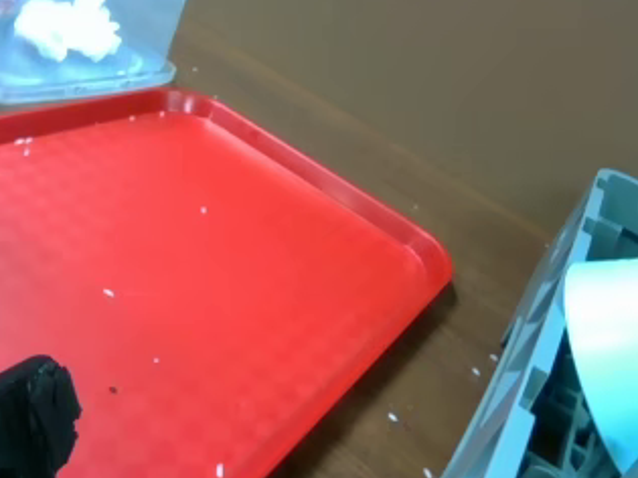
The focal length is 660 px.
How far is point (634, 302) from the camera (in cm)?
30.3
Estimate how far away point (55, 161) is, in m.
0.443
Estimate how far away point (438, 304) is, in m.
0.464
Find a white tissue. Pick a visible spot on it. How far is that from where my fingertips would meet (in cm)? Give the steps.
Where the fingertips would meet: pixel (378, 391), depth ≈ 9.5 cm
White tissue: pixel (59, 27), depth ≈ 49.6 cm
Ahead = object depth − fingertip depth = 49.6 − 9.5 = 40.1 cm
Right of the fingertips ≈ -24.3 cm
Down from the fingertips ≈ -12.8 cm
Total distance = √(ahead² + right² + down²) = √(40.1² + (-24.3)² + (-12.8)²) = 48.6 cm
